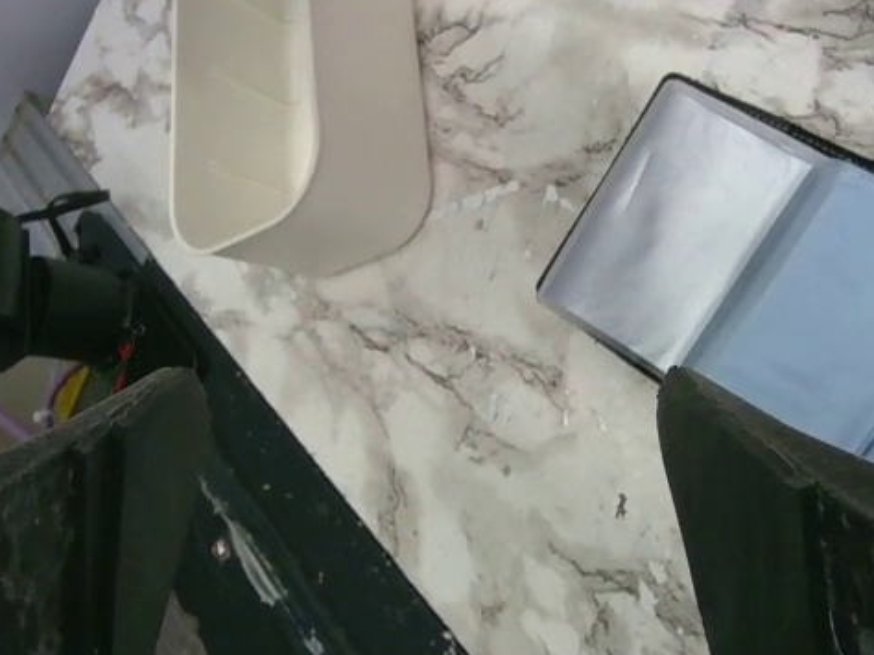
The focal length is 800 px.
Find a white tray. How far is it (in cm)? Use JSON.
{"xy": [281, 72], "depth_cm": 45.9}
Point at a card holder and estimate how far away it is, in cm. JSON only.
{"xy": [873, 321], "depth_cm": 25.0}
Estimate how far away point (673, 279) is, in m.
0.284
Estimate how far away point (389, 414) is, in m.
0.379
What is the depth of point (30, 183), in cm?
66.0
